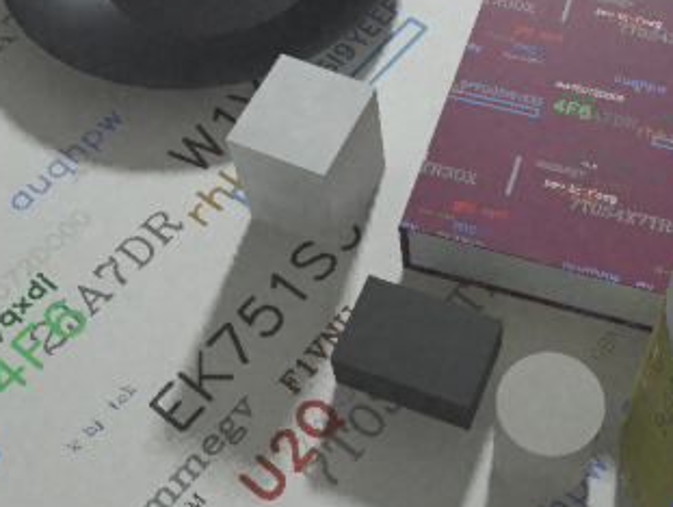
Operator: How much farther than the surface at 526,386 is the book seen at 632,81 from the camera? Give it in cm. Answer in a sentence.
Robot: In this image, the book seen at 632,81 is behind the surface at 526,386 by roughly 6.5 cm.
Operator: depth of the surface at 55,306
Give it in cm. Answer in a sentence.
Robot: In this image, the depth of the surface at 55,306 is roughly 40.6 cm.
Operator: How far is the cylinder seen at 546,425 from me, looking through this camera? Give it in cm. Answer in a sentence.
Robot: The cylinder seen at 546,425 lies at roughly 32.0 cm from the camera.
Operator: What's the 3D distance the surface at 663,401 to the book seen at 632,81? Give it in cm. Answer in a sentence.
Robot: Going straight from the surface at 663,401 to the book seen at 632,81 covers 15.3 cm.
